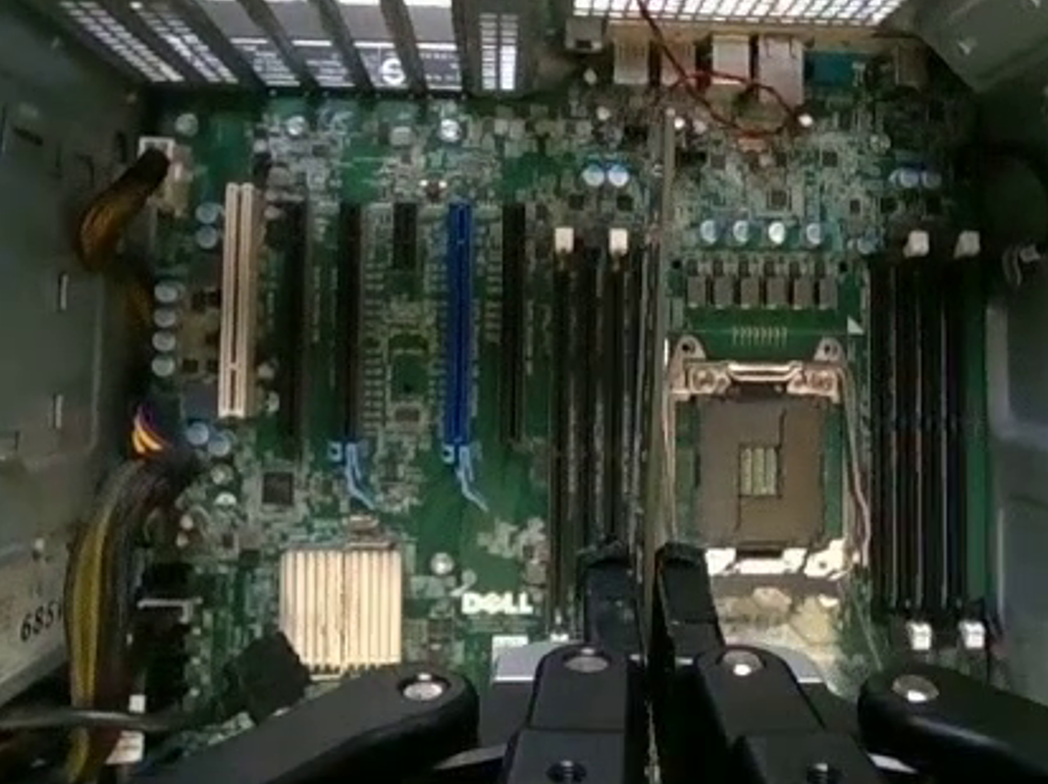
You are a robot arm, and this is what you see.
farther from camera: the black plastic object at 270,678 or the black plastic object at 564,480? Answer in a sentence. The black plastic object at 564,480 sits farther back.
